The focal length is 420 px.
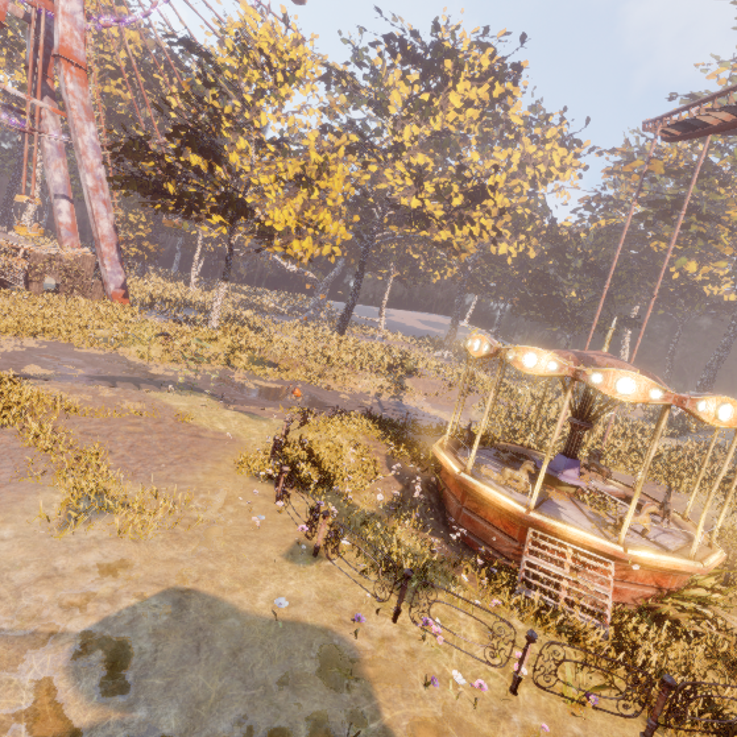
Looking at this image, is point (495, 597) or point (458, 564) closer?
point (495, 597)

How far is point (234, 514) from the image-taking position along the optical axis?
9.15 metres

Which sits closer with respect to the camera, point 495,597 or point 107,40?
point 495,597

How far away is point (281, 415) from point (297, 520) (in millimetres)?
8700

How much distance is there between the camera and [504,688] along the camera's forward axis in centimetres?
668

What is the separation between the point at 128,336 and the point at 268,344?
29.2 feet

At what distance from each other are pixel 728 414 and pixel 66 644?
1233cm

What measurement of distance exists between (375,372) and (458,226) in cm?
1580

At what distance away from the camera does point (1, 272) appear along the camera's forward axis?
1058 inches

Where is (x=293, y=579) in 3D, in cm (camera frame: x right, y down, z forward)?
(-138, 380, 768)

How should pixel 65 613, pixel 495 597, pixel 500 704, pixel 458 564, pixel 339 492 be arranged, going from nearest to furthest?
1. pixel 65 613
2. pixel 500 704
3. pixel 495 597
4. pixel 458 564
5. pixel 339 492

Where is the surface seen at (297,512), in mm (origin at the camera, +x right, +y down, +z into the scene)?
(-1705, 3367, 9963)

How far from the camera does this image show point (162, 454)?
10990 millimetres

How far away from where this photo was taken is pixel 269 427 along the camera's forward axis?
49.1 ft

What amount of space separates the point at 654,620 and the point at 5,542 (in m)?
13.1

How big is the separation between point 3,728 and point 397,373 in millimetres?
28678

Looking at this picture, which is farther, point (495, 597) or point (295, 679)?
point (495, 597)

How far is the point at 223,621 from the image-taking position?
20.9 feet

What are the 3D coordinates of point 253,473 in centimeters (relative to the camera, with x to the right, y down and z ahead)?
(-307, 277, 1113)

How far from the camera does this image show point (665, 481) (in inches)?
714

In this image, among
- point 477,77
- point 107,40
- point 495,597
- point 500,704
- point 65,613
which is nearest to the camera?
point 65,613

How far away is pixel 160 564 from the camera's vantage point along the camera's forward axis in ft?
23.3

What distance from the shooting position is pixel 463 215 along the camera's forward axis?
35953mm
